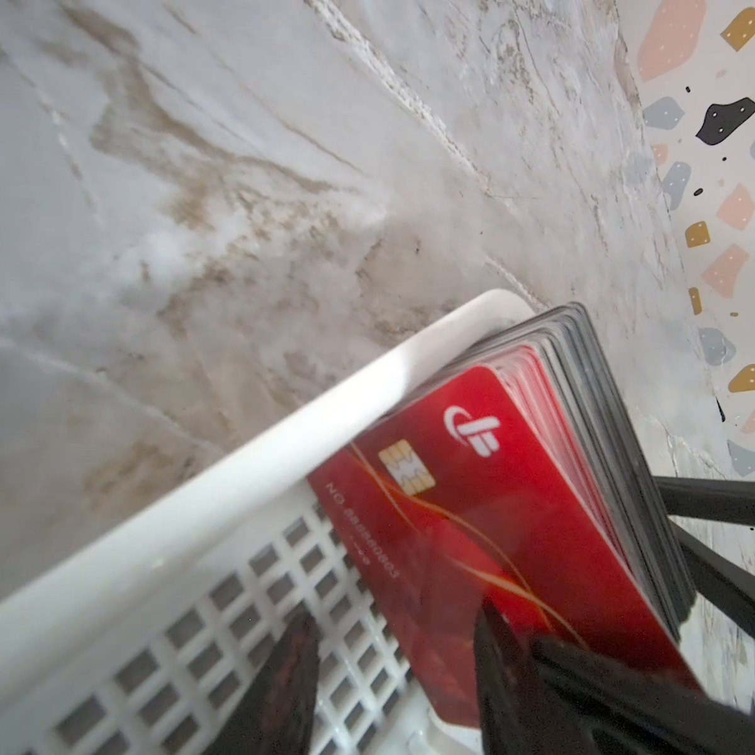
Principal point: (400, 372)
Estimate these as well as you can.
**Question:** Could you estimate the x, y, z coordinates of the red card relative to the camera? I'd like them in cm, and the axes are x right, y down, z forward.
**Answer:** [1.3, 2.3, 8.2]

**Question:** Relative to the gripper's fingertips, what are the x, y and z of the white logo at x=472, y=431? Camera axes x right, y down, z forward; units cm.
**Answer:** [1.3, -4.4, -2.1]

